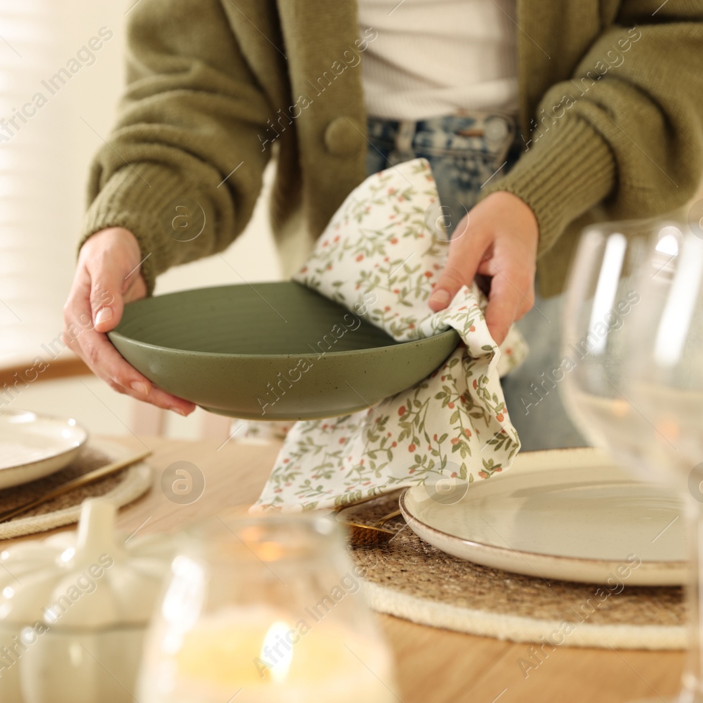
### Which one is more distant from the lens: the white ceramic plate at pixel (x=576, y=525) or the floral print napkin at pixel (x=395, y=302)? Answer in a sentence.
The floral print napkin is more distant.

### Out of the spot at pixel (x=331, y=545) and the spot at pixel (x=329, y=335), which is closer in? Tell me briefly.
The spot at pixel (x=331, y=545), by the look of it.

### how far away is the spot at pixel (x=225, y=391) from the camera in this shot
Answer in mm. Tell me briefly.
Approximately 998 millimetres.

